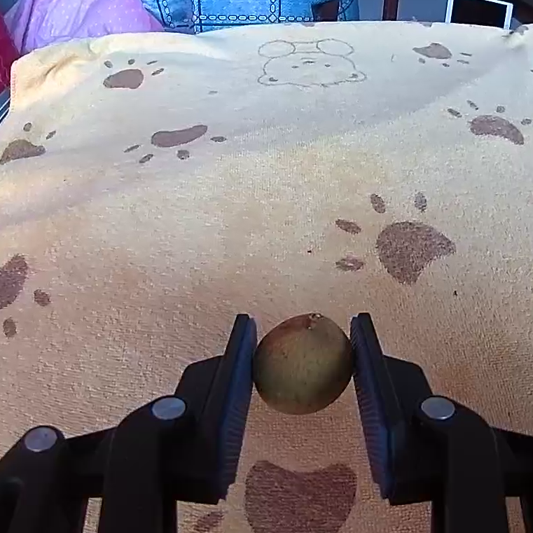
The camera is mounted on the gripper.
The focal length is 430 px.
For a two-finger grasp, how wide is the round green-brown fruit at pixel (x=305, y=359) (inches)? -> Probably around 1.1 inches.
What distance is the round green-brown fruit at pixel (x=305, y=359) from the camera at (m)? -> It's roughly 0.107 metres from the lens.
